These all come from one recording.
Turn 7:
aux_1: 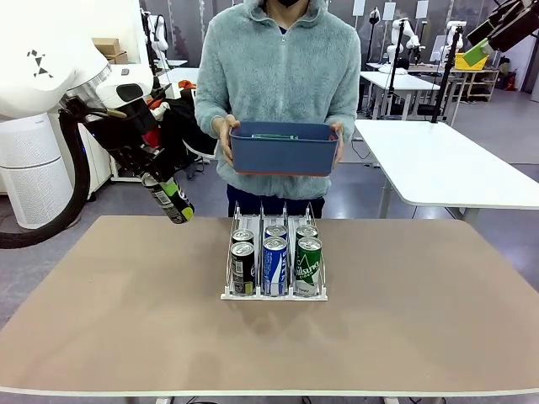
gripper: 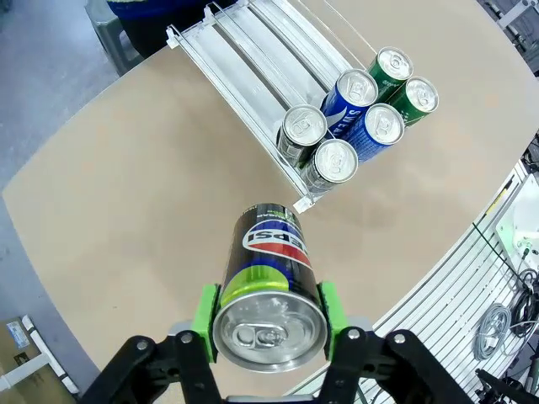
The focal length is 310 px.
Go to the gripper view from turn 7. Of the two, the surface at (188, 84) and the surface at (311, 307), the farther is the surface at (188, 84).
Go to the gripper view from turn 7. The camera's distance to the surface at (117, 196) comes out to 44.1 cm.
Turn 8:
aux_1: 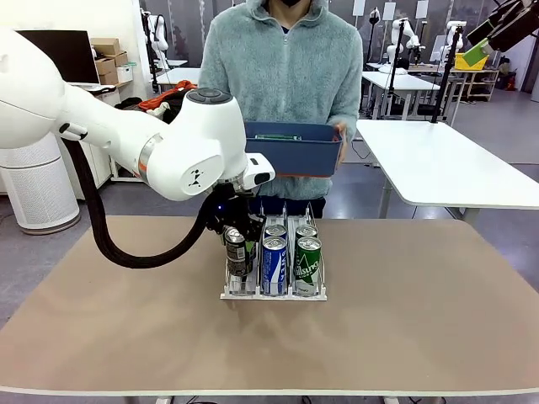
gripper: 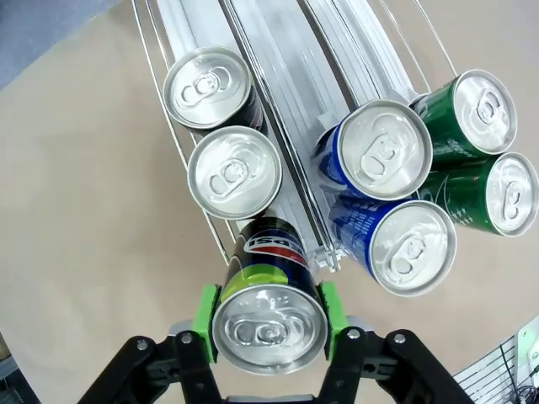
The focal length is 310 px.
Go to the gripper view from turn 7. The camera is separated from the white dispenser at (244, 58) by 47.3 cm.
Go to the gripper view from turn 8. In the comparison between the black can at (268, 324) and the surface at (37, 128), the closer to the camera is the black can at (268, 324).
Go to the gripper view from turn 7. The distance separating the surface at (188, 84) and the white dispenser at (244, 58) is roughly 10.5 cm.
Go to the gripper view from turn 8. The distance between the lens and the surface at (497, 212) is 14.5 cm.
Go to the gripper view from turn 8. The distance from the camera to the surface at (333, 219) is 25.6 cm.
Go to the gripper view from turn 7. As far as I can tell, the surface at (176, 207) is 44.6 cm from the camera.
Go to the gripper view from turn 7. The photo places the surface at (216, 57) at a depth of 46.8 cm.
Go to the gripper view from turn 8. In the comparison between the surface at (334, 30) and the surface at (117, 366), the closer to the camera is the surface at (117, 366).
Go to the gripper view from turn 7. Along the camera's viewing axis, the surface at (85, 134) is 44.5 cm out.
